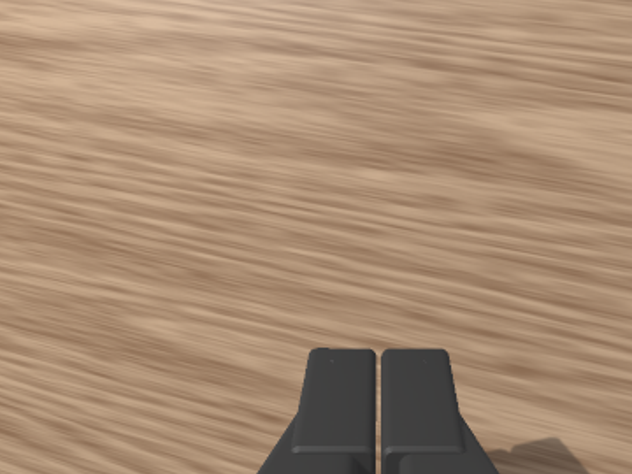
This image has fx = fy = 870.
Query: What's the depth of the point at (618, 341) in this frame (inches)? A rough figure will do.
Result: 6in, roughly.
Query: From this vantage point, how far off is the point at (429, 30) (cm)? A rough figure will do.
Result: Maybe 15cm.
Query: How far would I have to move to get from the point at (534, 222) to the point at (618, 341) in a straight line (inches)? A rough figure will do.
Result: Around 1in.
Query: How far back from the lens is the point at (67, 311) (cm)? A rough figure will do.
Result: I'd say 18cm.
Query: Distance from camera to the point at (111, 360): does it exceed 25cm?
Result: nope
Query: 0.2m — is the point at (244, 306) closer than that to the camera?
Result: yep
